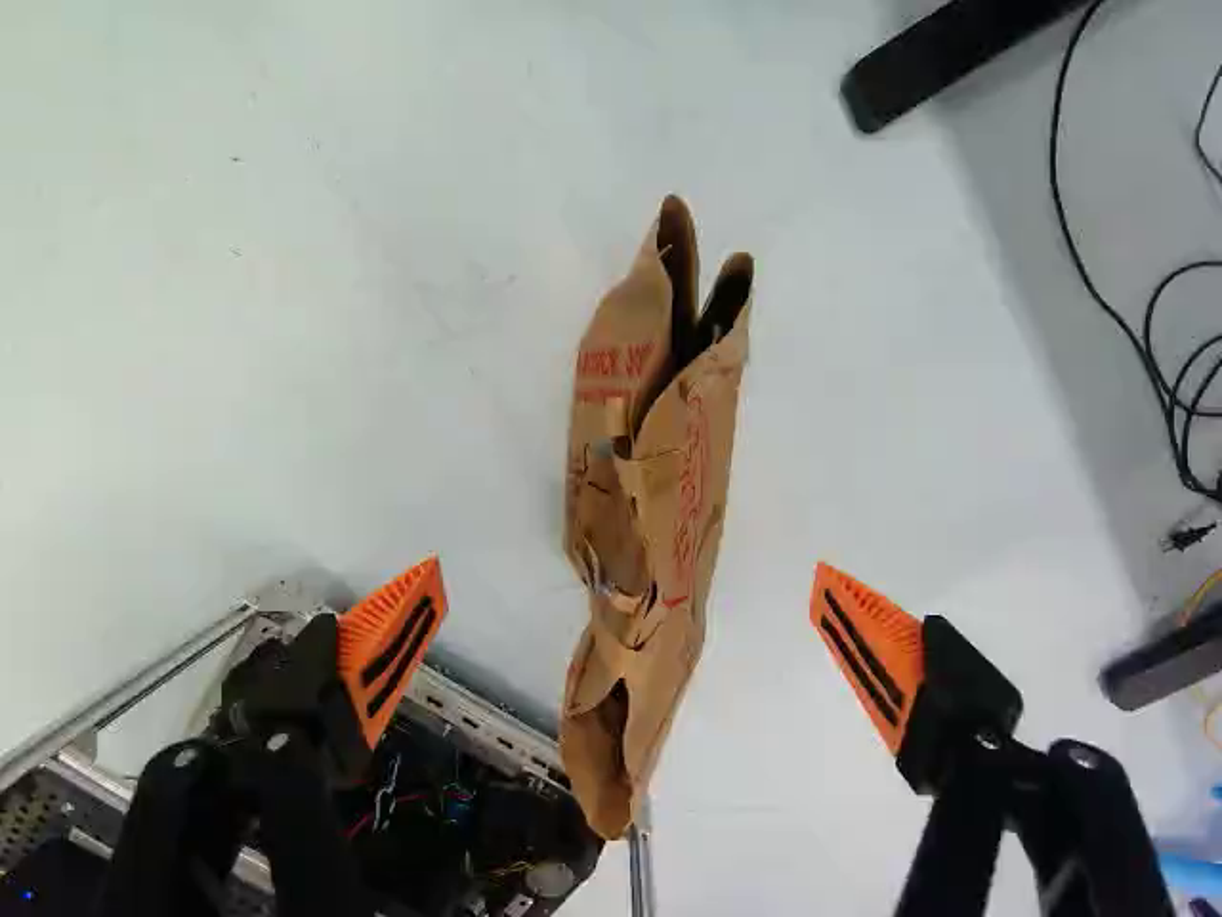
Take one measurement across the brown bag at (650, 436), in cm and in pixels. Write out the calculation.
True size ≈ 37.9 cm
Opposite edges: (595, 828), (683, 203)
Size in the image = sqrt((683 - 595)^2 + (828 - 203)^2) = 631 px
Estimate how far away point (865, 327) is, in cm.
53.8
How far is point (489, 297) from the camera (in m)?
0.518
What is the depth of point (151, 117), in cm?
46.6
